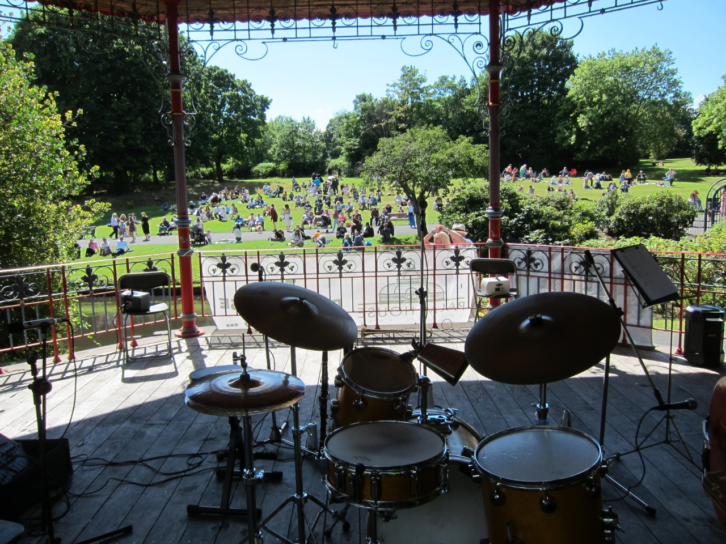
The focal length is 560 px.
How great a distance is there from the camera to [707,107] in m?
41.3

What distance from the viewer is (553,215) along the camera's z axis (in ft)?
57.3

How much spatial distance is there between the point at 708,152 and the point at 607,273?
150ft

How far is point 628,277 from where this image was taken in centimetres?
352

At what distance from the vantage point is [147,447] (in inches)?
160

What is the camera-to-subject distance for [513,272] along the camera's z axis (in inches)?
224

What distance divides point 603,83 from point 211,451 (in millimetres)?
51211

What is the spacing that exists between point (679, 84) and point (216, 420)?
5594cm

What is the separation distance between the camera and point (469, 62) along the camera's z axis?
6.74 m

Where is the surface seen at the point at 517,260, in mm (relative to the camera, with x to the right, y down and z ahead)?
(1971, -148, 7203)

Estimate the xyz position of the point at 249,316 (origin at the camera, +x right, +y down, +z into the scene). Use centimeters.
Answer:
(-62, 24, 307)

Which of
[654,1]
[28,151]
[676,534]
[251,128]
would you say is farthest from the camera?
[251,128]

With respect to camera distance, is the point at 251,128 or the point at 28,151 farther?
the point at 251,128

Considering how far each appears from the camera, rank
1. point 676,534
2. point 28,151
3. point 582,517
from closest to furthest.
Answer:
point 582,517 < point 676,534 < point 28,151

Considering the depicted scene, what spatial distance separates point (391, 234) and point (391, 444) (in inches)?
877

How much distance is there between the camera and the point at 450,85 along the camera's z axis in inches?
1881

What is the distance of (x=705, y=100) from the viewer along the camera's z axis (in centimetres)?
4488

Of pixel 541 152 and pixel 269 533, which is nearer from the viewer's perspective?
pixel 269 533

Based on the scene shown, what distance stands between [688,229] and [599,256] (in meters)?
19.6

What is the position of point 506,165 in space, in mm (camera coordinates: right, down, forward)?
(12789, -9497, 50438)

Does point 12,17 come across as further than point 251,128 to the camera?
No

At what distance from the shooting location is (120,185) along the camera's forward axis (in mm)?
38500

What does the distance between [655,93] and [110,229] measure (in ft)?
148
